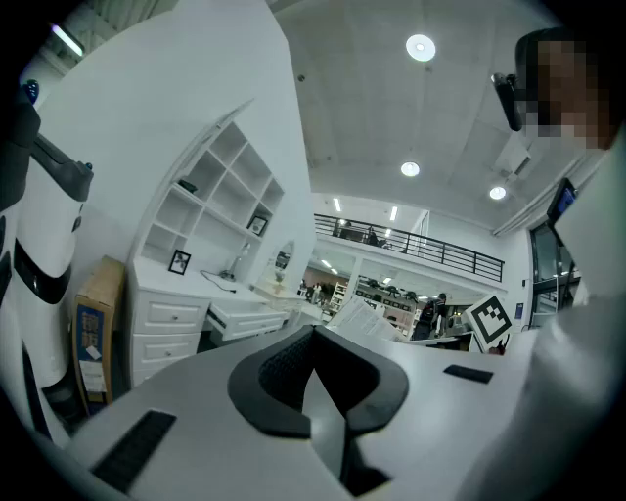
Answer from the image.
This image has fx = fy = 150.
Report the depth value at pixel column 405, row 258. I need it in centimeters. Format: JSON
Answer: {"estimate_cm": 402.7}
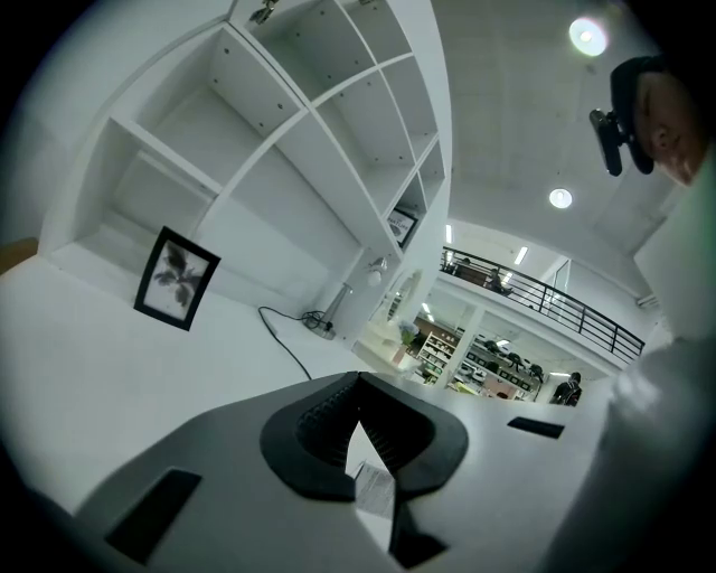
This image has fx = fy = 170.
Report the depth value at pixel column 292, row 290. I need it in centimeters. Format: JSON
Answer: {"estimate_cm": 70.0}
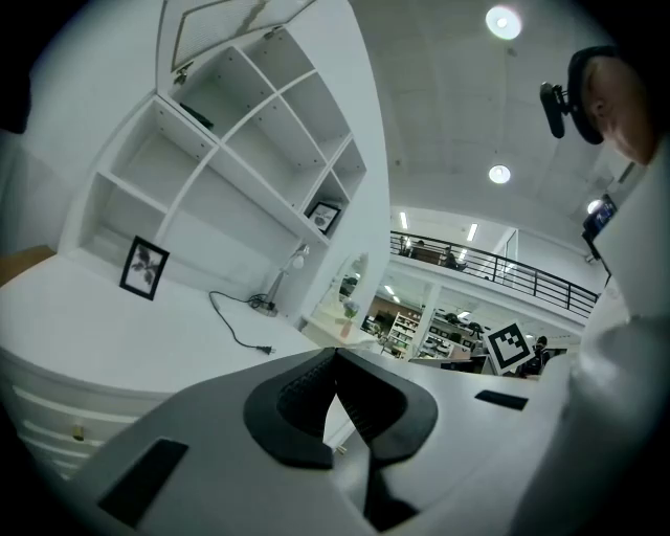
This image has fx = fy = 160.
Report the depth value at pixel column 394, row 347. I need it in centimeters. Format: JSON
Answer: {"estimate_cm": 431.1}
